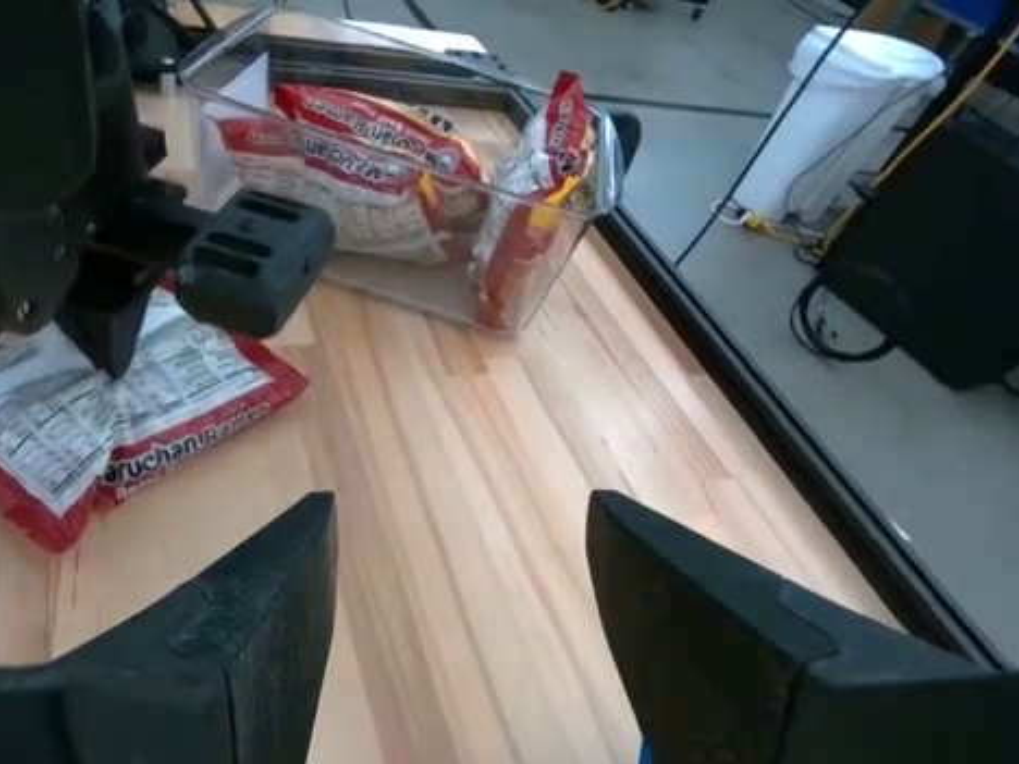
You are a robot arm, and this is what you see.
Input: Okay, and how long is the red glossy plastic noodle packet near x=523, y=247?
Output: 14.4 centimeters
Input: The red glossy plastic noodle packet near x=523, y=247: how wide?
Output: 4.5 centimeters
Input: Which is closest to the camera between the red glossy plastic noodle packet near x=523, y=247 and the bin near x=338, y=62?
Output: the red glossy plastic noodle packet
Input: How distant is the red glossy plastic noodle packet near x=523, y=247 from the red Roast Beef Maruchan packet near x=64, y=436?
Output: 24.6 centimeters
